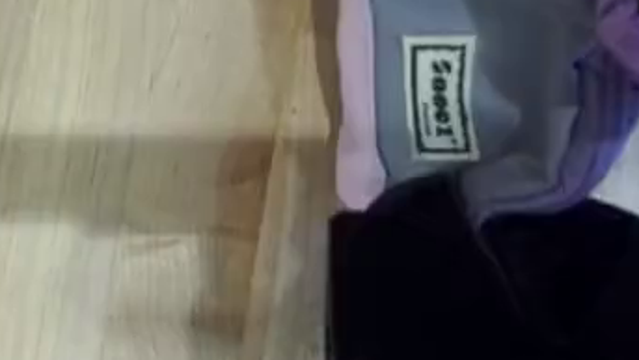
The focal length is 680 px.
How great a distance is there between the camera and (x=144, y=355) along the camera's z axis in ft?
0.78

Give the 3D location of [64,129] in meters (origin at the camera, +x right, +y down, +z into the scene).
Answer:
(-0.089, -0.018, 0.234)

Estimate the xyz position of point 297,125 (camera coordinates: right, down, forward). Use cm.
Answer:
(-0.8, -2.0, 25.1)

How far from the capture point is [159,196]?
23.9 cm

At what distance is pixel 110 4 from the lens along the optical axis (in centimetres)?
23.9

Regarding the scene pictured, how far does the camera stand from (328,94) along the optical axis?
25.4 cm

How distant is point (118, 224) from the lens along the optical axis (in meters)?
0.24

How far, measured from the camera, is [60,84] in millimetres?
234

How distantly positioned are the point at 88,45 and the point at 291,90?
7.4 cm

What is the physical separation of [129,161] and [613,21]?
164 millimetres

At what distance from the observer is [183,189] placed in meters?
0.24

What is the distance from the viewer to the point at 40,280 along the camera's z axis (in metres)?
0.23

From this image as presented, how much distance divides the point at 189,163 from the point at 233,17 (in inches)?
2.21

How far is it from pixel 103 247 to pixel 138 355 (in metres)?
0.04

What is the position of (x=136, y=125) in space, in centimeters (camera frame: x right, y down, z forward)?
(-6.5, -1.9, 23.9)

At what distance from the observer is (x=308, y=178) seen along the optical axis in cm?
25.1

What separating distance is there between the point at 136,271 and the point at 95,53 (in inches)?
3.07
